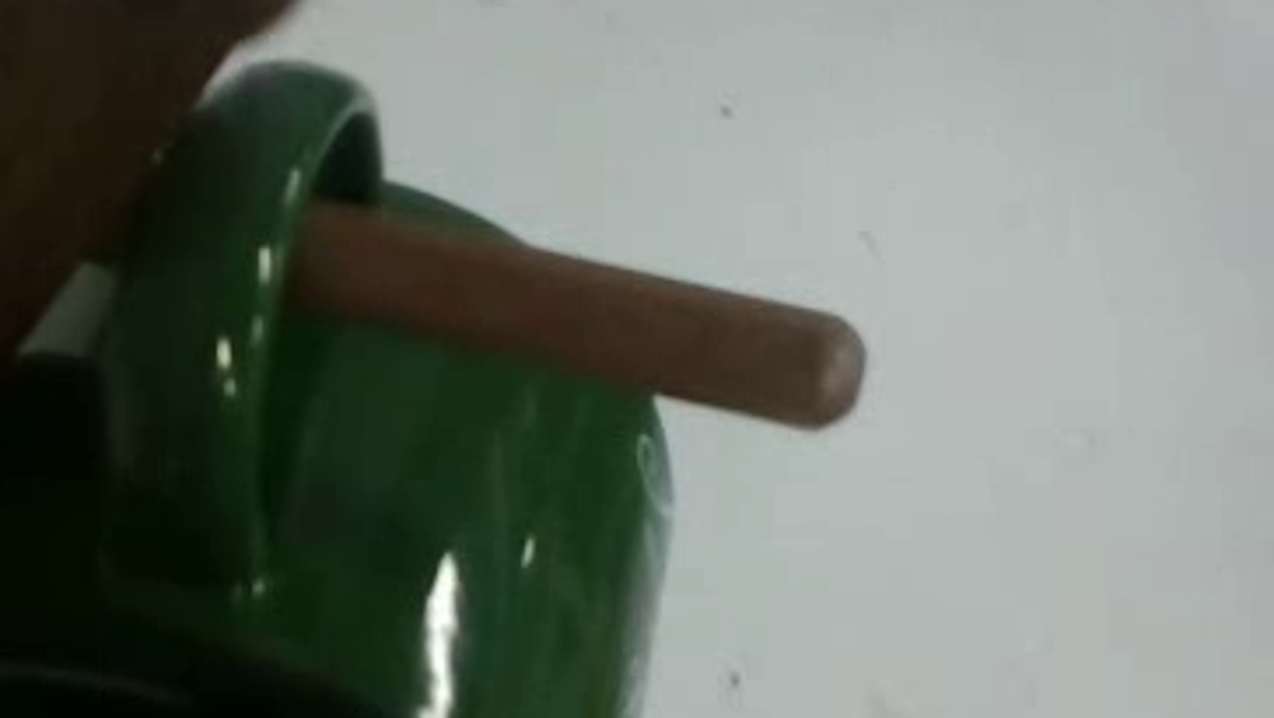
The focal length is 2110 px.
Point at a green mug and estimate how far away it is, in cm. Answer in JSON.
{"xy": [229, 684], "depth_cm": 16.9}
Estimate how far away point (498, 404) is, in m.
0.20
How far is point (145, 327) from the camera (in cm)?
16.3
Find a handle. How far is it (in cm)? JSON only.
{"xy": [190, 334], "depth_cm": 16.1}
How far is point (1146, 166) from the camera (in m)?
0.51
